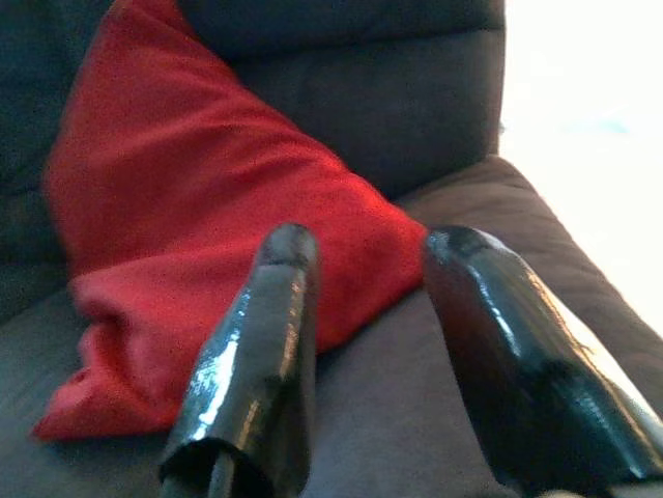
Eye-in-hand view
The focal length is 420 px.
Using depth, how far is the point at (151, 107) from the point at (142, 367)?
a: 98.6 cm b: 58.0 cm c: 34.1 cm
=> c
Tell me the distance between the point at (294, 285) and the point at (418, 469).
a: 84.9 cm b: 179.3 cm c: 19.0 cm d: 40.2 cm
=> c
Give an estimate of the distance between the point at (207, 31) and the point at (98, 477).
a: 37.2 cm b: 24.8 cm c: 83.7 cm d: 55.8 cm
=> d
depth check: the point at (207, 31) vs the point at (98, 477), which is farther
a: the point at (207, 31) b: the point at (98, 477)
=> a
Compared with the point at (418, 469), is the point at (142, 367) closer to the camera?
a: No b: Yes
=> a
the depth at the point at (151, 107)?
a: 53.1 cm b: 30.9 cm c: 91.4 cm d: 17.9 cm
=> a
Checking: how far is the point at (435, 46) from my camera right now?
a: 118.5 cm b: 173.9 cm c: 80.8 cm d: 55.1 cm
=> d
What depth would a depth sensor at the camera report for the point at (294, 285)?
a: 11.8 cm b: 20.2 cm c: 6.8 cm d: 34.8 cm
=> c
